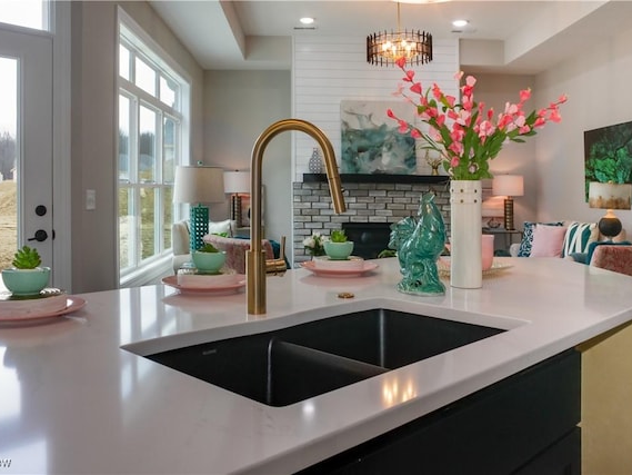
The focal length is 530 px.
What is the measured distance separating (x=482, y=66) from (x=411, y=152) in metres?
1.44

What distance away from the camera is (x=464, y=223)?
1556 millimetres

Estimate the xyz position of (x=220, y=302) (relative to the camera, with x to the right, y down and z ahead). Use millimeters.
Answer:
(-240, 162, 1317)

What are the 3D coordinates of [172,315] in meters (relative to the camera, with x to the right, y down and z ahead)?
(-0.32, 0.17, 1.16)

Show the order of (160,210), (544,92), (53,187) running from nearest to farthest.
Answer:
(53,187), (160,210), (544,92)

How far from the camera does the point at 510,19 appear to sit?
5.67m

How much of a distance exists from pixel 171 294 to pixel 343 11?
480 cm

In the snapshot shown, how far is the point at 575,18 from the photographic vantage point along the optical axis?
4.92 metres

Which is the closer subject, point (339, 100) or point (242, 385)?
point (242, 385)

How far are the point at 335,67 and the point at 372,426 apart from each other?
614cm

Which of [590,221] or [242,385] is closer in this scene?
[242,385]

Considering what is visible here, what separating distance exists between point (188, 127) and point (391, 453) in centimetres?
594

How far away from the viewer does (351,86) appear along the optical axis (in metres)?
6.37

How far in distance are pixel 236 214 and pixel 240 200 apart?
0.19m

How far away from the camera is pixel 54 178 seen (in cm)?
295

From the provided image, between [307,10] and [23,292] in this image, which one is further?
[307,10]

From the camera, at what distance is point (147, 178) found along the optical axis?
5016 millimetres

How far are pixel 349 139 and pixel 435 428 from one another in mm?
5754

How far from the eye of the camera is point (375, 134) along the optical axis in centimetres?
634

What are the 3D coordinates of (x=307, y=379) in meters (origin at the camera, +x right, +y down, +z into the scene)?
(-0.02, 0.29, 1.06)

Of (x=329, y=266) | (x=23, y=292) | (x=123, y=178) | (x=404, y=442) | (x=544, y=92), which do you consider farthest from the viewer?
(x=544, y=92)

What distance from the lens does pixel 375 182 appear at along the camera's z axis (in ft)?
20.7

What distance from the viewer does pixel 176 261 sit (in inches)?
195
